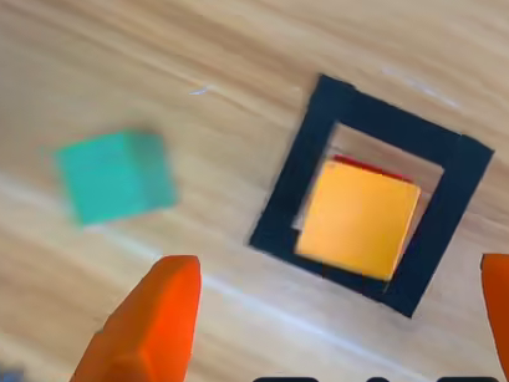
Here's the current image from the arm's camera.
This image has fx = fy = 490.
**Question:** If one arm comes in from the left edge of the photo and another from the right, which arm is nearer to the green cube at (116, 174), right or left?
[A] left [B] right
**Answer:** A

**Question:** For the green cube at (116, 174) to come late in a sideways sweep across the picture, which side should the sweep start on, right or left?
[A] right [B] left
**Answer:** A

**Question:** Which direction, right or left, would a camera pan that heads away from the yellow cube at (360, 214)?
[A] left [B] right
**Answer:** A

